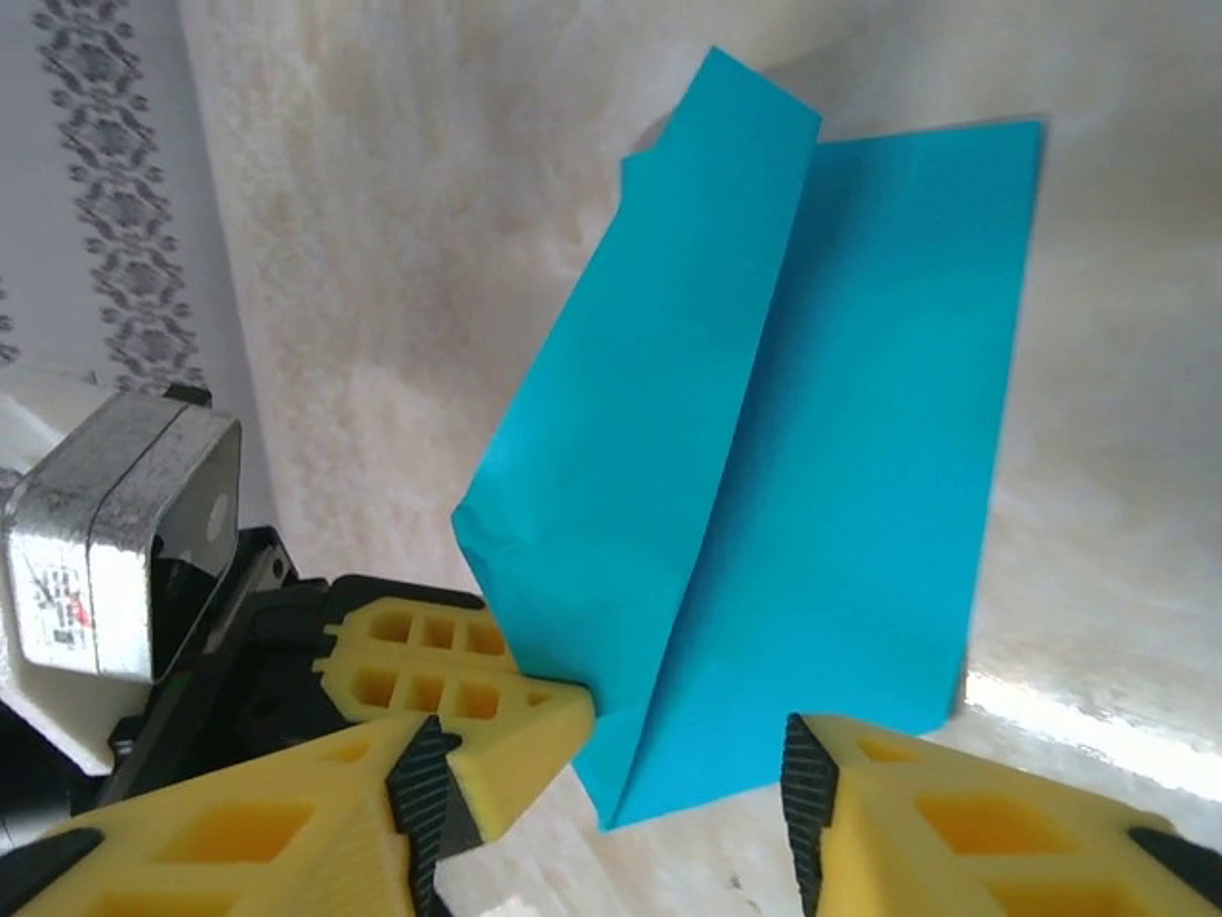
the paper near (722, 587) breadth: 86 mm
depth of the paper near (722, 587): 175 mm
